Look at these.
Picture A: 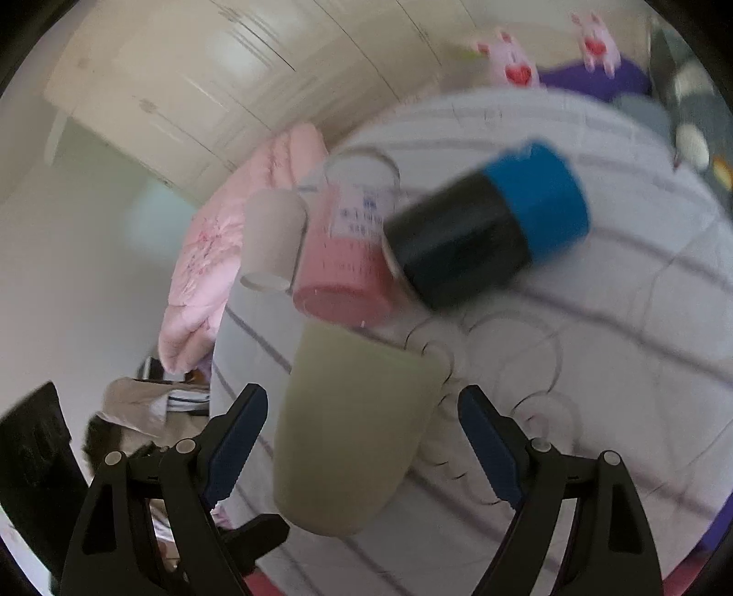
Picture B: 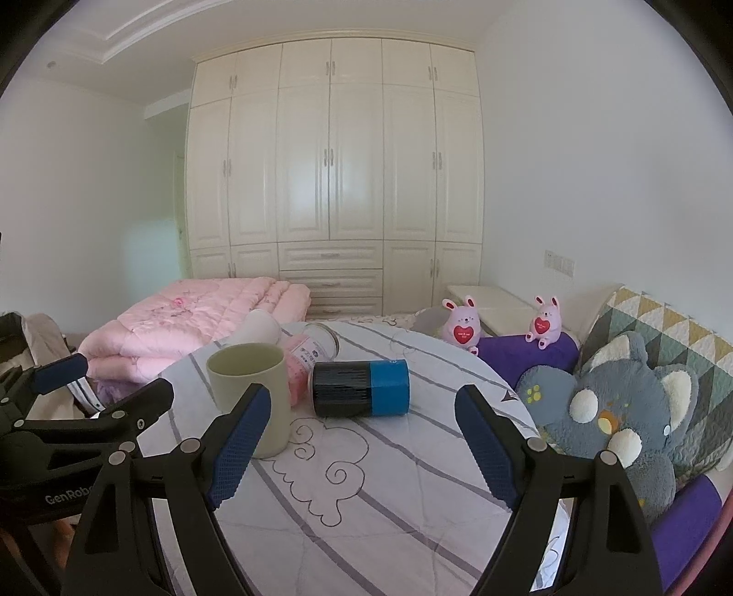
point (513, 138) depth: 138 centimeters
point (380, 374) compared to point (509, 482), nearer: point (509, 482)
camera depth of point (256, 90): 157 centimeters
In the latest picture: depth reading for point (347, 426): 30 centimeters
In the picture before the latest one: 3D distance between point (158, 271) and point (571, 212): 309 centimeters
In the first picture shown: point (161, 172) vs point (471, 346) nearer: point (471, 346)
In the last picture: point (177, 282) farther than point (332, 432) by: 128 centimeters
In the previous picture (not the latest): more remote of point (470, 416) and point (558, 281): point (558, 281)
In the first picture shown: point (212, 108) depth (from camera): 127 centimeters
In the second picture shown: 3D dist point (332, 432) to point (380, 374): 8 centimeters
